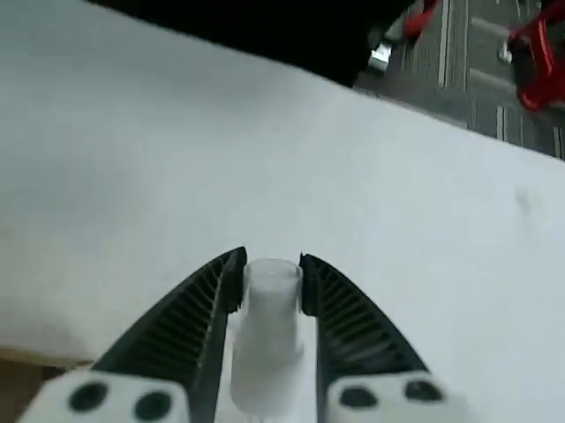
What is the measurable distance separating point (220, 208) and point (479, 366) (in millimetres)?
229

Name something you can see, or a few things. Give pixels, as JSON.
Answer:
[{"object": "spray bottle", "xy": [267, 318]}]

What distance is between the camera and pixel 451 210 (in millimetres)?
336

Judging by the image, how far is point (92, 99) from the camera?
0.971 ft

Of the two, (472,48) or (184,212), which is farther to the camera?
(472,48)

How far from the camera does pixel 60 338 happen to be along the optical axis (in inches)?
9.89

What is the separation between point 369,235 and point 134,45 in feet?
0.78

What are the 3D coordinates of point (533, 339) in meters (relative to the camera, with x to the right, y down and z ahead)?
(0.193, 0.102, 0.318)

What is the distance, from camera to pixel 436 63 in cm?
127.7

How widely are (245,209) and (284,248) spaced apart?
1.63 inches

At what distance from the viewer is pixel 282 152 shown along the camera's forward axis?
1.043ft

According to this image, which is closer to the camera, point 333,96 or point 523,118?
point 333,96

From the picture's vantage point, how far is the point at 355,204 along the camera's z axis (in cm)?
31.9

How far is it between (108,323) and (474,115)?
1.25 m

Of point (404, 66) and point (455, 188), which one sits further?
point (404, 66)

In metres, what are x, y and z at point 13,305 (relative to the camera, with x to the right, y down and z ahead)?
(-0.175, 0.059, 0.251)

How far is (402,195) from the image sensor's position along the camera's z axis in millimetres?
330

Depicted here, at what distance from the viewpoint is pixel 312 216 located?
1.013ft
